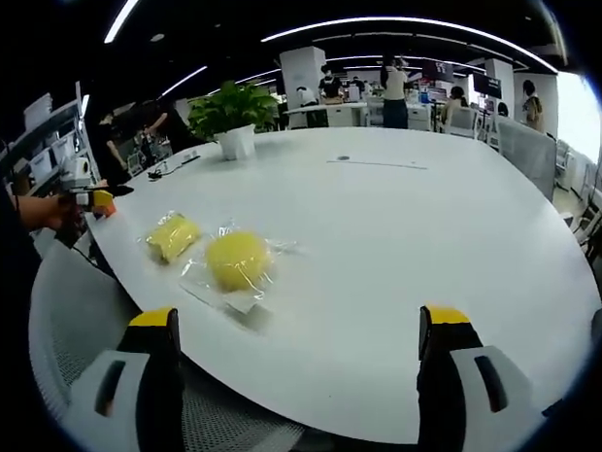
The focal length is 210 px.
Input: What is the distance between the camera and the white desk at column 404, row 235 (inches)? Answer "can't see it" if you can't see it.
Output: roughly 10.8 in
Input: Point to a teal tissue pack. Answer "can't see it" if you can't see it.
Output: can't see it
Input: Pixel column 180, row 177 and pixel column 281, row 370: which of them is farther from the lens?
Output: pixel column 180, row 177
